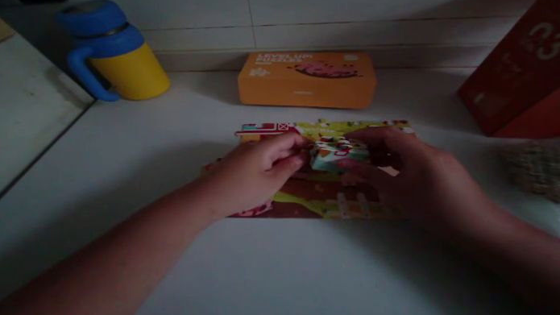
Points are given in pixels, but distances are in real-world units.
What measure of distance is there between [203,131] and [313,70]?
0.747ft

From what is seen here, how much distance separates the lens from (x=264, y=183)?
0.260 metres

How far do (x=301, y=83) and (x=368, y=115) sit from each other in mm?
129

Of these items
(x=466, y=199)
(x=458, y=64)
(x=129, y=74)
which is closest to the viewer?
(x=466, y=199)

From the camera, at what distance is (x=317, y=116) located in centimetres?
40.6

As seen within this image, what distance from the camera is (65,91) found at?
0.421m

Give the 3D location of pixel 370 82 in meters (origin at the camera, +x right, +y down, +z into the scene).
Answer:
(0.144, -0.155, 0.379)

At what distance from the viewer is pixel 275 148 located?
0.272 m

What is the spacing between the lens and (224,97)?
1.450 ft

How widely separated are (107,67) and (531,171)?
60.5 centimetres

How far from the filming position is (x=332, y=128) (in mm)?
390

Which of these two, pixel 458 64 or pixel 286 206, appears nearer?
pixel 286 206

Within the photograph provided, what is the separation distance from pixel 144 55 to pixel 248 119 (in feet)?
0.773

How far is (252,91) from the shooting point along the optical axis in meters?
0.397

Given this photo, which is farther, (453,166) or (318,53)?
(318,53)

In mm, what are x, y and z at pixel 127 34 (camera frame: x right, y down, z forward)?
(-244, -255, 340)

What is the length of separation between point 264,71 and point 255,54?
0.087m

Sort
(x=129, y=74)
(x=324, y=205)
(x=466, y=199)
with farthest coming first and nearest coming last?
(x=129, y=74) → (x=324, y=205) → (x=466, y=199)

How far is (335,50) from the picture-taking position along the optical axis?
44.1cm

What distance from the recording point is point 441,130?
1.264ft

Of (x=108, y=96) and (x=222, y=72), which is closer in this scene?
(x=108, y=96)

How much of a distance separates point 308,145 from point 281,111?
0.491 ft

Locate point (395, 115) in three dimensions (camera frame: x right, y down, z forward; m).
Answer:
(0.190, -0.092, 0.409)
